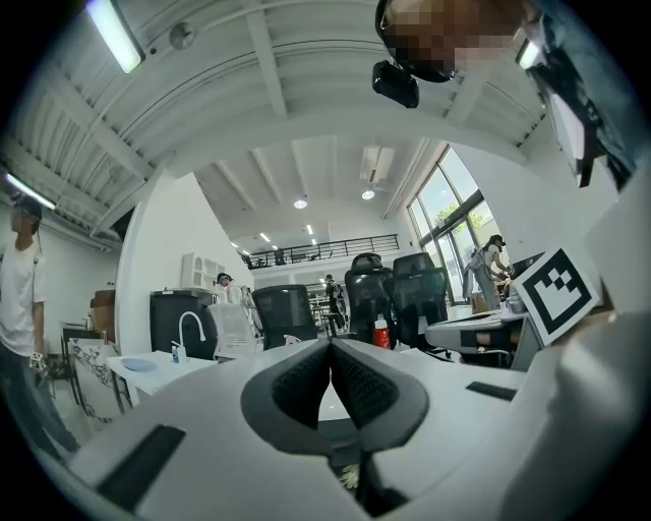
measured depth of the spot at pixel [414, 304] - 1.1 metres
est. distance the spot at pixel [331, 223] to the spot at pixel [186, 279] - 5.7 metres
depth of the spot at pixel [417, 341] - 1.1 metres
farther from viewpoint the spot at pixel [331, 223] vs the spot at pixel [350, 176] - the spot at pixel [331, 223]
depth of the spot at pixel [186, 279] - 2.2 metres
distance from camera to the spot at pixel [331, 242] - 6.5 metres
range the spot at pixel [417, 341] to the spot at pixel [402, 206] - 6.0 metres
